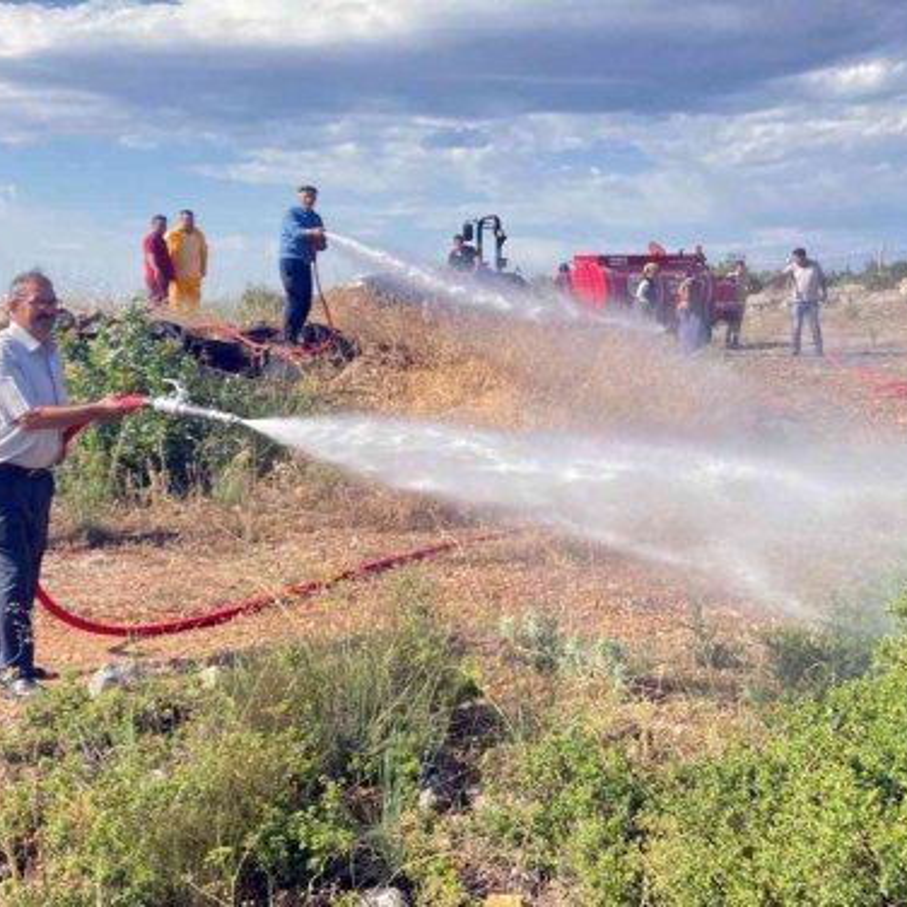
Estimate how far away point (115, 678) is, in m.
5.598
